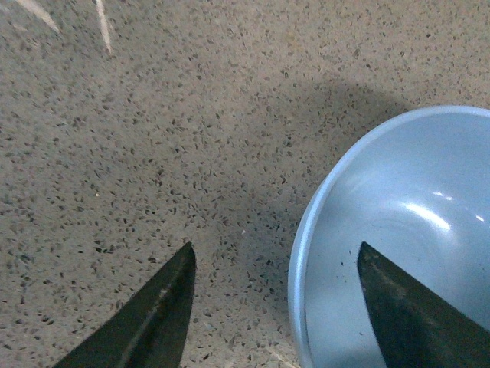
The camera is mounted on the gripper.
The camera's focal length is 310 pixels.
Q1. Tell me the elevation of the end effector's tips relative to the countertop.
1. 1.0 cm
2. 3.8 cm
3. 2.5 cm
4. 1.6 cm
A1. 2

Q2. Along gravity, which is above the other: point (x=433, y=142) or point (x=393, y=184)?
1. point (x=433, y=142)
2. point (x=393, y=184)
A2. 1

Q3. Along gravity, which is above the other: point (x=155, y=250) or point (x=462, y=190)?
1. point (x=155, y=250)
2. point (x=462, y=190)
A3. 2

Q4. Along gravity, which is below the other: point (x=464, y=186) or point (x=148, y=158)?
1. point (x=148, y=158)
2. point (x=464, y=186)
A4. 1

